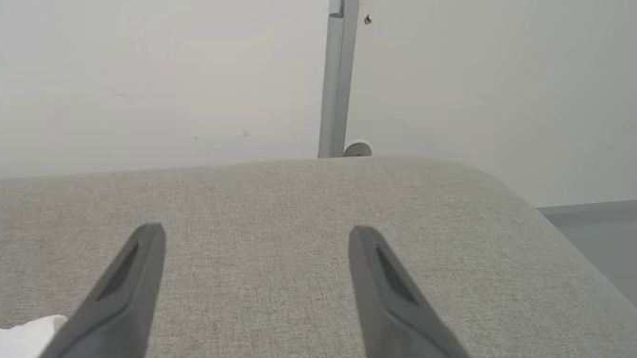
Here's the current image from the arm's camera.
A string stretched from the spot at 134,97 to the spot at 406,290 would measure 505 mm.
From the viewpoint of this photo, the spot at 371,68 is 673 mm away.
The camera sees the spot at 74,125 at a depth of 519 mm.
distance from the spot at 74,125 to the spot at 290,229 is roughly 332 mm
By my estimate, the spot at 453,40 is 679 mm from the camera.
